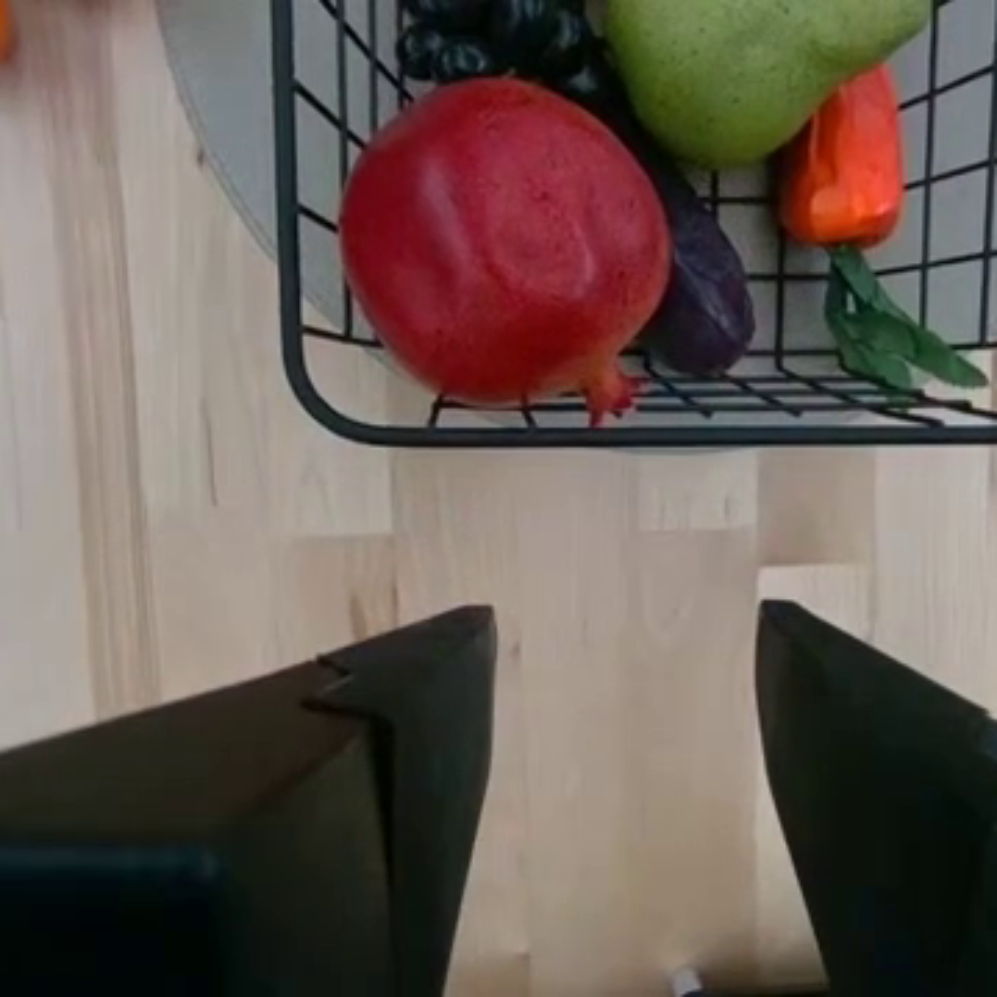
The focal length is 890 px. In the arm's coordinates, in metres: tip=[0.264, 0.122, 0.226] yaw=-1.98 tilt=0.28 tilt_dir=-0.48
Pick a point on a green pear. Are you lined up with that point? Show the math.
Green pear: at (731, 62)
Spot straight below the gripper: (534, 490)
Gap right in the image ≈ 0.054 m
Gap up in the image ≈ 0.131 m
Image right, in the arm's axes = (cos(yaw), sin(yaw)) = (cos(-1.98), sin(-1.98)) = (-0.398, -0.917)
Image up, in the arm's axes = (-sin(yaw), cos(yaw)) = (0.917, -0.398)
Move = gap right * image right + gap up * image up = 0.054 * (-0.398, -0.917) + 0.131 * (0.917, -0.398) = (0.099, -0.102) m
Goal = tip + move = (0.264, 0.122) + (0.099, -0.102) = (0.363, 0.020) m
Distance to move = sqrt(0.099^2 + (-0.102)^2) = 0.142 m
Lined up (within 0.02 m)? 0.142 >= 0.02, so no
